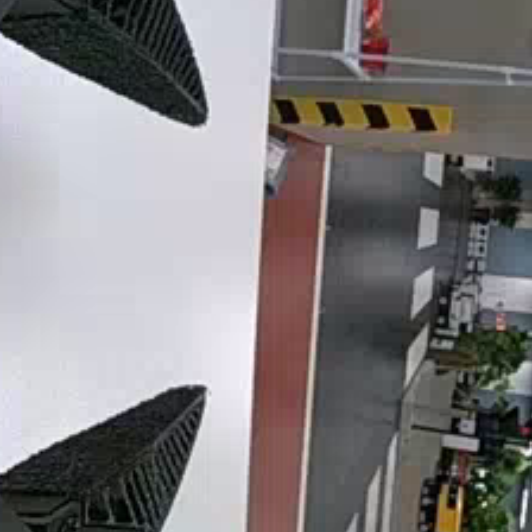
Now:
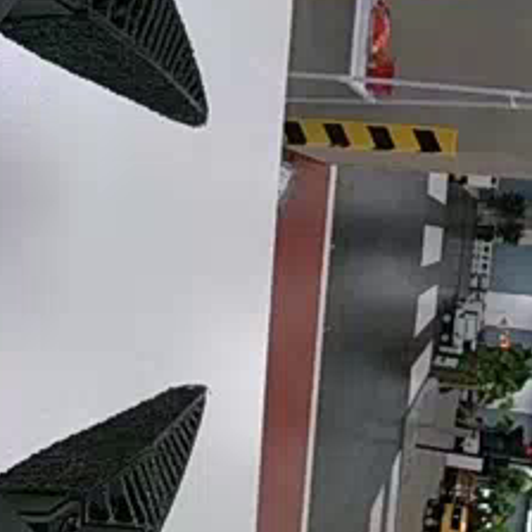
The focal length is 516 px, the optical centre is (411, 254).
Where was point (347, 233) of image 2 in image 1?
[343, 215]
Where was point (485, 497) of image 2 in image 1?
[481, 477]
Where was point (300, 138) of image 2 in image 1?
[293, 117]
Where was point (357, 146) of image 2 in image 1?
[351, 124]
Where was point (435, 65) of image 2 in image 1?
[430, 41]
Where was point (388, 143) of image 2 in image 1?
[382, 122]
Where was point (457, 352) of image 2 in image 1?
[453, 334]
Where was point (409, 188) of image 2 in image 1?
[405, 169]
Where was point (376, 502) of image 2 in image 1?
[373, 482]
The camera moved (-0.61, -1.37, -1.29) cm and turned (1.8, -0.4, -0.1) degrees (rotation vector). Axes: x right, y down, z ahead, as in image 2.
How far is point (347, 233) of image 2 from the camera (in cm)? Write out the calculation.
Match in image 1: (343, 215)
Lens distortion: small
With the camera's turn undone = (343, 215) rotated by (-1.8, 0.4, 0.1) degrees = (347, 231)
Shift in y = 231 - 233 = -2 px, too small to triangulate
Depth by eye ≈ 348.7 cm
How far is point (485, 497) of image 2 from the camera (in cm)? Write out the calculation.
Match in image 1: (481, 477)
Lens distortion: small
With the camera's turn undone = (481, 477) rotated by (-1.8, 0.4, 0.1) degrees = (485, 497)
Shift in x = 485 - 485 = 0 px, too small to triangulate
Depth by eye ≈ 1002.7 cm
